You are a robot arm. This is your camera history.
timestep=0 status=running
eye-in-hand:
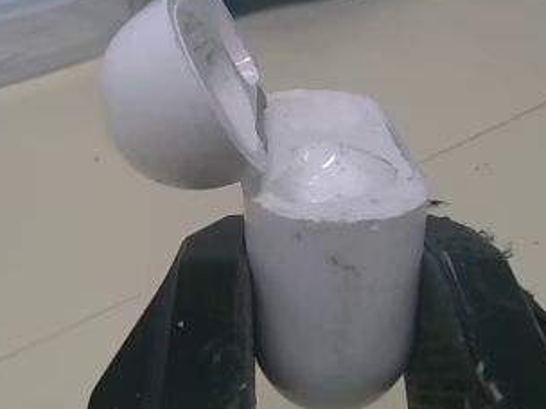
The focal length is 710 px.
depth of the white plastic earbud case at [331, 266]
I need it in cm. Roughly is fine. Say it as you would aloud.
seven centimetres

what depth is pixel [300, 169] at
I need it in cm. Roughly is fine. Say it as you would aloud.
eight centimetres

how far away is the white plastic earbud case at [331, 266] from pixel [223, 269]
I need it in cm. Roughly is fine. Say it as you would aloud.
one centimetre

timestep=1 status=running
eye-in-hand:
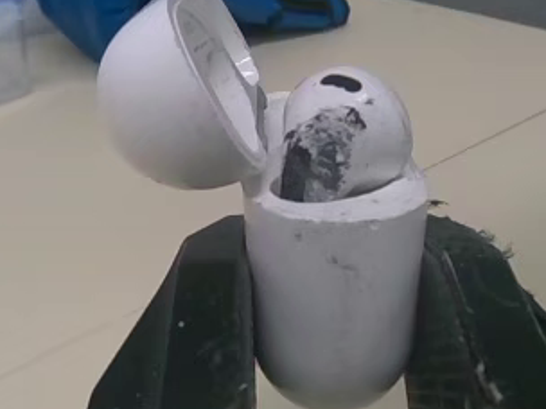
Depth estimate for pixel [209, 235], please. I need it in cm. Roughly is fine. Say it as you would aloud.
eight centimetres

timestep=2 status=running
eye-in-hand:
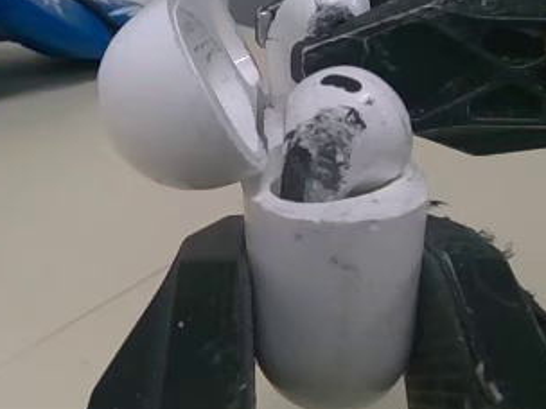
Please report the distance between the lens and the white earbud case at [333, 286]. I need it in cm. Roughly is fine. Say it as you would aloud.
seven centimetres

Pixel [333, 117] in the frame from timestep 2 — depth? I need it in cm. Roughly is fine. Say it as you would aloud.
seven centimetres

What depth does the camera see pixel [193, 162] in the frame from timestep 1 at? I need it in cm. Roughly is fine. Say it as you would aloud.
seven centimetres

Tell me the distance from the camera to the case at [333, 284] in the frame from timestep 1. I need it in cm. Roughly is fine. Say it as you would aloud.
seven centimetres

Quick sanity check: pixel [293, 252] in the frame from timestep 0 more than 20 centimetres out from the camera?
no

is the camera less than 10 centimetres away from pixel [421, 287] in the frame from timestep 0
yes

